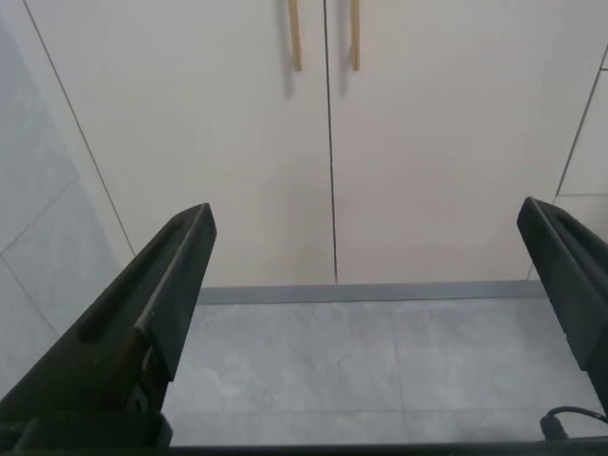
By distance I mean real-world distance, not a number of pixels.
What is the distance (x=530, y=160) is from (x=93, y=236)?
818mm

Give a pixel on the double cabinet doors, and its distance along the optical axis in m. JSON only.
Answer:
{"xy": [326, 151], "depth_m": 0.716}

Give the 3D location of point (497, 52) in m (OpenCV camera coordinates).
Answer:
(0.286, -0.260, 0.591)

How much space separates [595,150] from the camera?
2.206 ft

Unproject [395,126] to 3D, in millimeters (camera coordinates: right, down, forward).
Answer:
(152, -168, 676)

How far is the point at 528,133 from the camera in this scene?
2.181ft

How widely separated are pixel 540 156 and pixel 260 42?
50.1cm

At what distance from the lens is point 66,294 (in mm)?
745

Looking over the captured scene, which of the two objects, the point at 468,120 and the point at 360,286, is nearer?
the point at 468,120

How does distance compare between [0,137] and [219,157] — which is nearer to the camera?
[0,137]

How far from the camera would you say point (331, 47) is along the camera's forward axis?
60.8 cm

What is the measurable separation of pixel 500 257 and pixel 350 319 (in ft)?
1.219

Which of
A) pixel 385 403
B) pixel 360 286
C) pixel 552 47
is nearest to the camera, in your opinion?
pixel 552 47

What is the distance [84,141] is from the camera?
74.3cm

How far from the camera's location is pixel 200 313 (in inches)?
41.11

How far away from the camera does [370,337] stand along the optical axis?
0.939 meters

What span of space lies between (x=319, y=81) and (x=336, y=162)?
0.145 m

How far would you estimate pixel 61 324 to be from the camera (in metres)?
0.727
